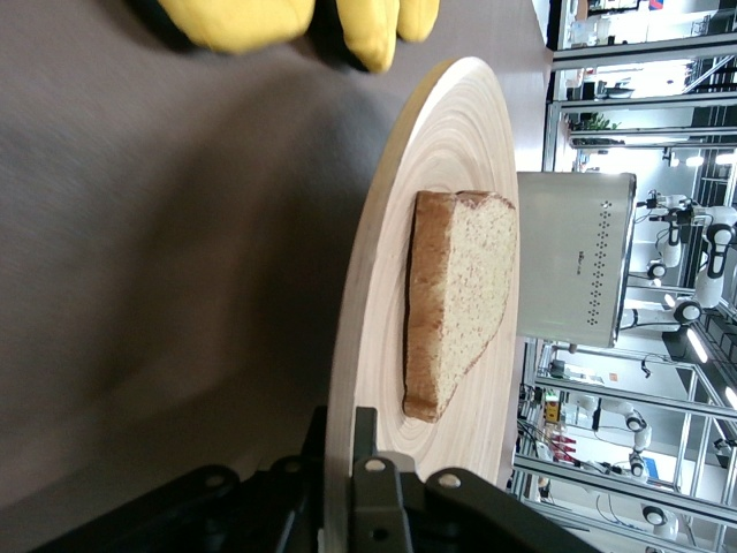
### How far is the toaster at 572,258 away from the spot at 294,52? Measure in mm. Tell me briefly. Write "can't see it" for anything that's not in the picture.
roughly 536 millimeters

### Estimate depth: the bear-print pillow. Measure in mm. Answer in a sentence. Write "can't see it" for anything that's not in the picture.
can't see it

### Does this frame include the bread? (yes/no)
Yes

